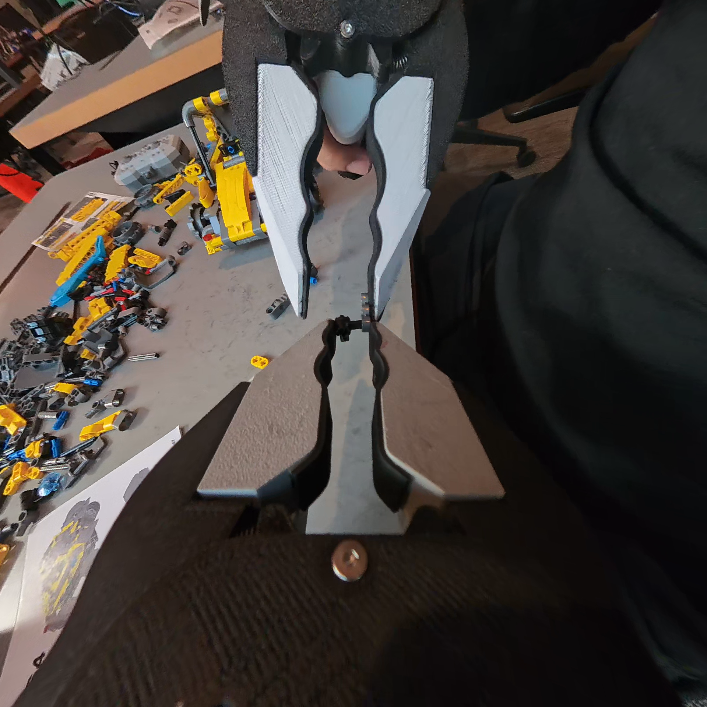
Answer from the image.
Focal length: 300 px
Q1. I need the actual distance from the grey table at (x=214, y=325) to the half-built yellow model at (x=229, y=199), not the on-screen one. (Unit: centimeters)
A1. 11.0cm

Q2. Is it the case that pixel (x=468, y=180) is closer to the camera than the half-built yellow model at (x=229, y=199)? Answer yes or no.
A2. no

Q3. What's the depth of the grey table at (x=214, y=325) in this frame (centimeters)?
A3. 25.4cm

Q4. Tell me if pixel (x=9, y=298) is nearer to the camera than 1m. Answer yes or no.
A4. yes

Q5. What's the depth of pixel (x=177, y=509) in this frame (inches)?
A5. 2.4in

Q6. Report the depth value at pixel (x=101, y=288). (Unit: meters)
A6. 0.331m

